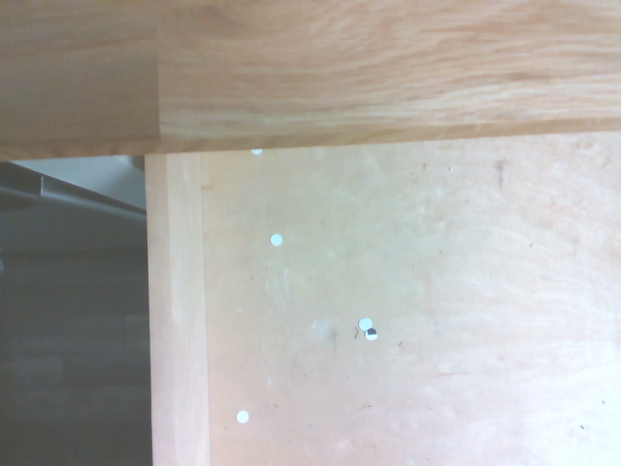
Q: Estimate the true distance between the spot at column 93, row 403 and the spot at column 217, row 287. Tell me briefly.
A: The distance is about 33 inches.
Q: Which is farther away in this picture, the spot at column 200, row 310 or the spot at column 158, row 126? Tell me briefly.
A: The spot at column 200, row 310 is the more distant one.
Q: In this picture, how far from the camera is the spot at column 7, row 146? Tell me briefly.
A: That's 8 inches.
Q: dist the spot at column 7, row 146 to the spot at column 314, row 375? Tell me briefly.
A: Somewhere around 10 inches.
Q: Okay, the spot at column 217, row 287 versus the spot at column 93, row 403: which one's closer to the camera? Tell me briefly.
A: The spot at column 217, row 287, I think.
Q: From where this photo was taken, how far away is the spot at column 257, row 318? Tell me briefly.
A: Roughly 16 inches.
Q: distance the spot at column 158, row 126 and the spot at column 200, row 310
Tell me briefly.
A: Around 8 inches.
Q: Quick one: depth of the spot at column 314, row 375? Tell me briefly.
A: Looks like 16 inches.
